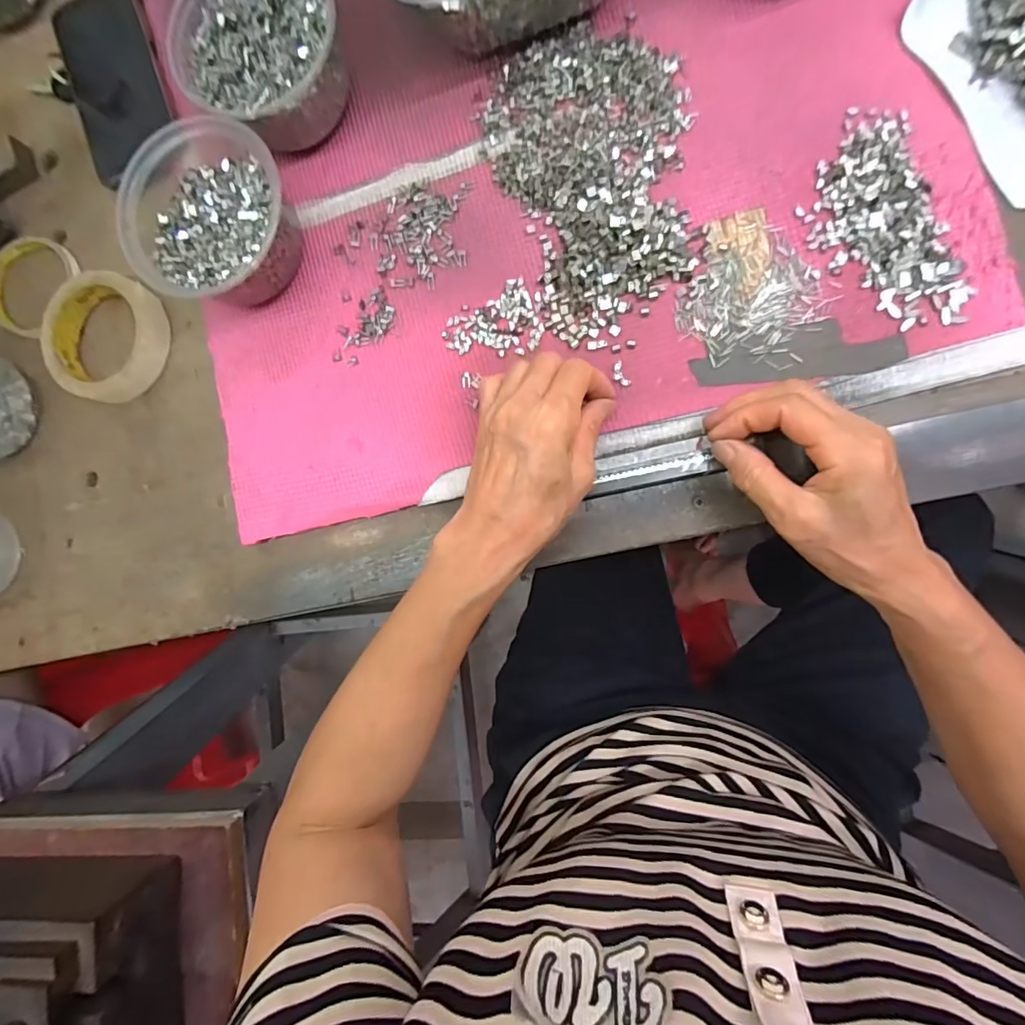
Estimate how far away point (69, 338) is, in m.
0.397
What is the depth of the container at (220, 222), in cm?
36.3
